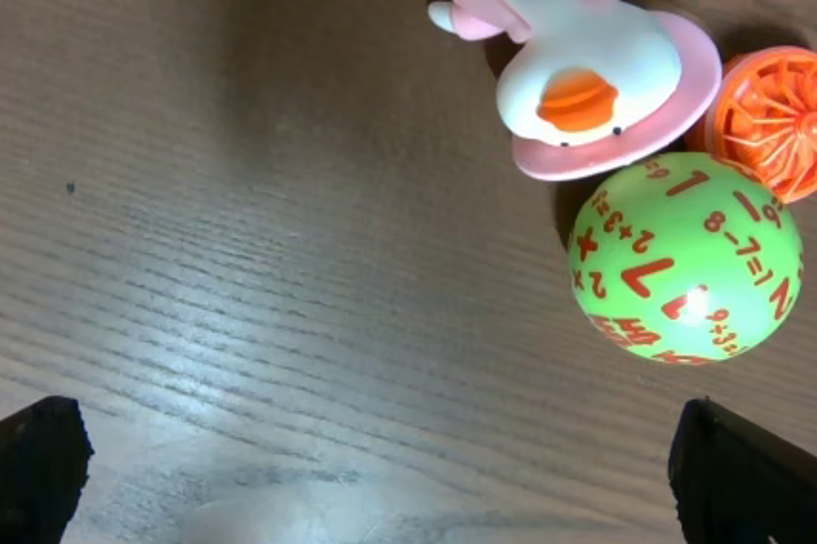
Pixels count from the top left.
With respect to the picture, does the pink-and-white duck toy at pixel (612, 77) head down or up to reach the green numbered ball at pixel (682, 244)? down
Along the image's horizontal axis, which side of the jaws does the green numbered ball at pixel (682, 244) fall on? right
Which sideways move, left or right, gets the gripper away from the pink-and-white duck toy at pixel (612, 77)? left
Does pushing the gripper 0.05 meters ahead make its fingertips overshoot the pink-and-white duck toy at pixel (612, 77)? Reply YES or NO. NO
